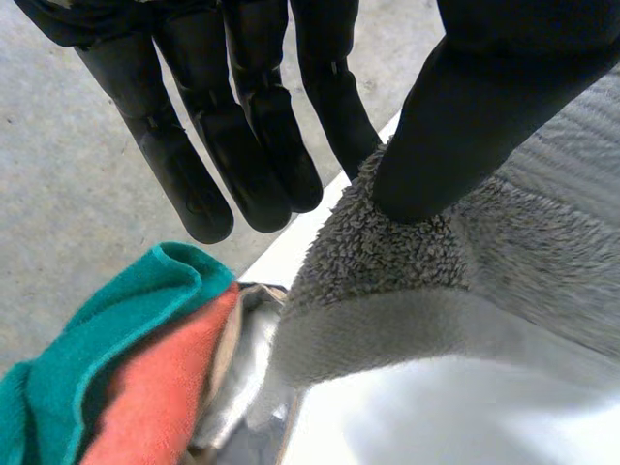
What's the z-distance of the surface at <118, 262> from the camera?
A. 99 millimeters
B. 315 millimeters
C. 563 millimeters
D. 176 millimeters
C. 563 millimeters
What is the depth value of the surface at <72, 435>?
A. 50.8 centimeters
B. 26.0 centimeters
B. 26.0 centimeters
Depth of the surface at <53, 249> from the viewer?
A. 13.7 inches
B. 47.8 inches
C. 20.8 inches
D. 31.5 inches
C. 20.8 inches
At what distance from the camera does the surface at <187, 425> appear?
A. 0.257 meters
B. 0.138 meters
A. 0.257 meters
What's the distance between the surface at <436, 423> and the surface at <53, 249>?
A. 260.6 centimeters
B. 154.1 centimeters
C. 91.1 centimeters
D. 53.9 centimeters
D. 53.9 centimeters
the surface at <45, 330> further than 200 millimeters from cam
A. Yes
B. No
A. Yes
